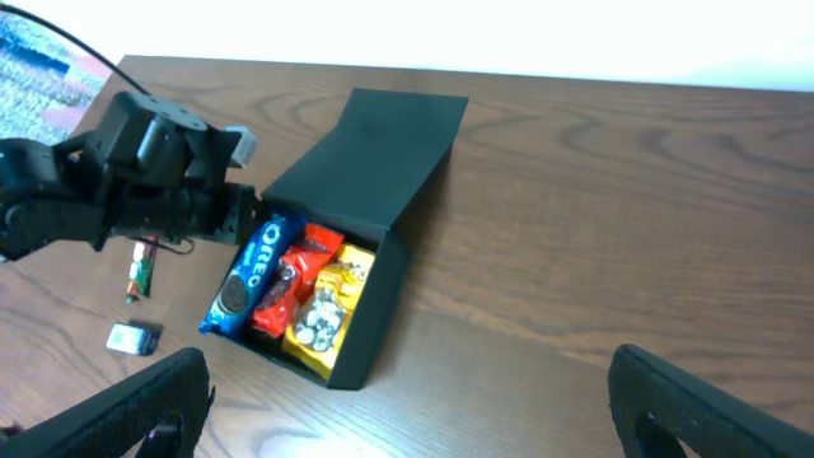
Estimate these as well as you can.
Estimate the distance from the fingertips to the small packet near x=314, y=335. roughly 0.409 metres
